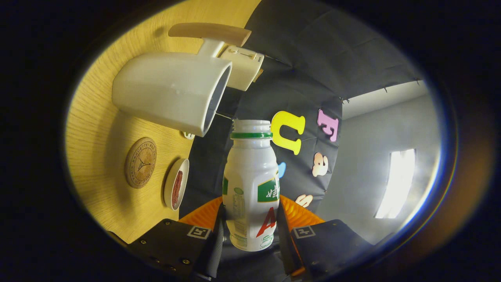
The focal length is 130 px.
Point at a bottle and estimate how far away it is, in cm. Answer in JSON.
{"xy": [251, 185], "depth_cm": 9.7}
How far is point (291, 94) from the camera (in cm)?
109.5
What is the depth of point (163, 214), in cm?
28.0
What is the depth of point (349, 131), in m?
2.484
